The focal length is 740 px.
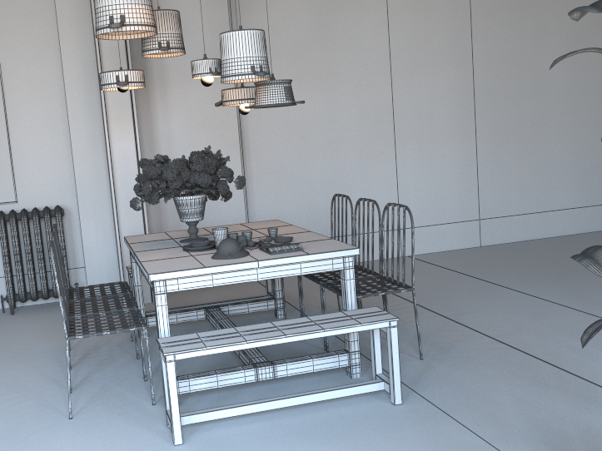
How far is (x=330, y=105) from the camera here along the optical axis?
7907mm

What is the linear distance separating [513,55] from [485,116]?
76 centimetres

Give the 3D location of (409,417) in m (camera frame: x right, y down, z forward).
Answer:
(0.55, 0.98, 3.82)

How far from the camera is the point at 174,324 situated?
6.01 m

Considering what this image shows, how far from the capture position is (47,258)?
7172 millimetres

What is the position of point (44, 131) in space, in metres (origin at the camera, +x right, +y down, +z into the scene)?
(-2.49, -0.91, 7.05)

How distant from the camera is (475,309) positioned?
19.2ft

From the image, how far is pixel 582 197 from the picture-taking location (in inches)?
354

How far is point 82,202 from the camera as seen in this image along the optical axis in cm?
706

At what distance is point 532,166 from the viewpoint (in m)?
8.73

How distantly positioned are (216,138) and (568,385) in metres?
4.37

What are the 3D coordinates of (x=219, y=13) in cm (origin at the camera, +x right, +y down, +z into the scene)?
(-81, -209, 728)

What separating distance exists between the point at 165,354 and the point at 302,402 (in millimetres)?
836

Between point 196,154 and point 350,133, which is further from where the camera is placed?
point 350,133

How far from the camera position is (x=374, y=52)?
26.2 feet

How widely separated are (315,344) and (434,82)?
13.5 ft

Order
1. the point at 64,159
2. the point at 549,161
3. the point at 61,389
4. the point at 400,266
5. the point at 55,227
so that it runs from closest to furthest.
the point at 61,389 < the point at 55,227 < the point at 64,159 < the point at 400,266 < the point at 549,161

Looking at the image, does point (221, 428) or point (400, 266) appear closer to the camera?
point (221, 428)

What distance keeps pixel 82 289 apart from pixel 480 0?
5510 mm

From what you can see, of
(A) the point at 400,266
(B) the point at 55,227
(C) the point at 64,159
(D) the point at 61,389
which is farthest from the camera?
(A) the point at 400,266

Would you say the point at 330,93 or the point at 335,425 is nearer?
the point at 335,425

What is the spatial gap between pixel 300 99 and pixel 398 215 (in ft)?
10.9

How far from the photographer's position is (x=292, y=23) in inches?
303
